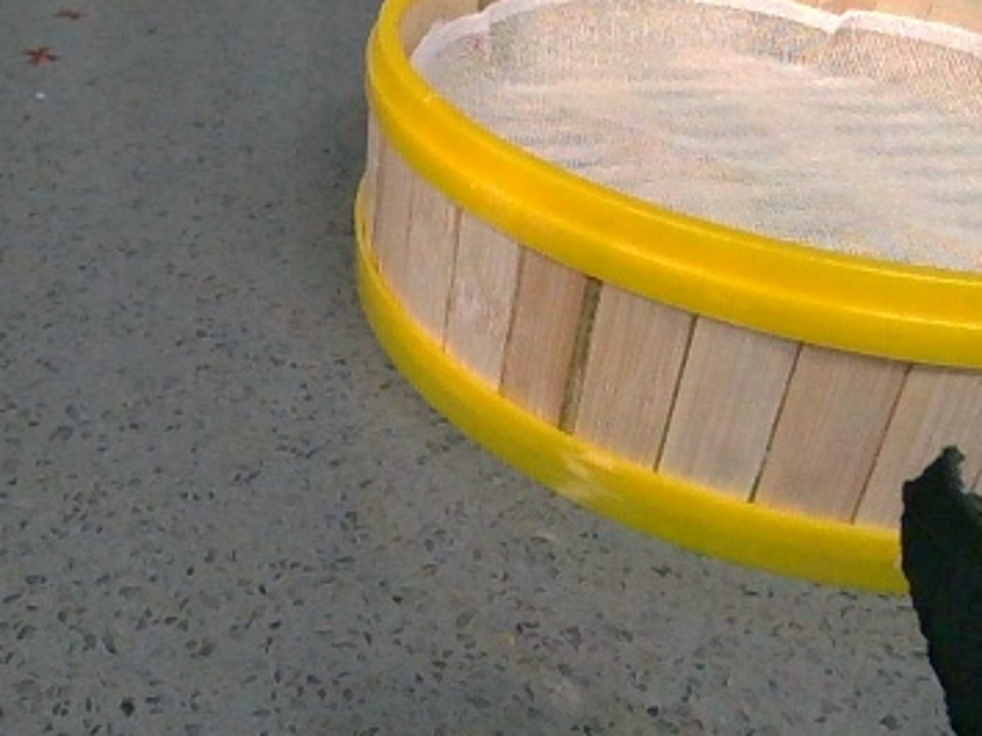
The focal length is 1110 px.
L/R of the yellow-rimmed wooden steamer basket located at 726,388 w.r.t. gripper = right
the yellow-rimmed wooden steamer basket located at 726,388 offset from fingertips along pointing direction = 3.3 in
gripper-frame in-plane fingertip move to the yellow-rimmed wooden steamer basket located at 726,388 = 2.4 in right / 1.8 in down
